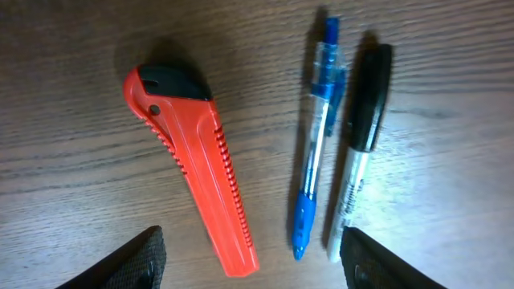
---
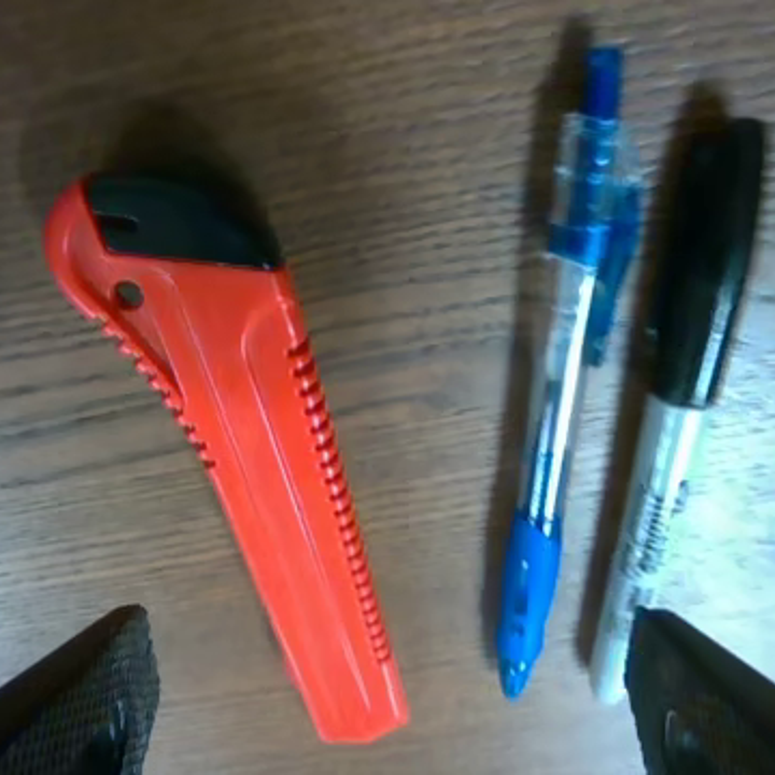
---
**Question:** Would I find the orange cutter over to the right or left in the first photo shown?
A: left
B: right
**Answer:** A

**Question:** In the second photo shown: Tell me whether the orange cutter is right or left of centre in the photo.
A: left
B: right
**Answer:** A

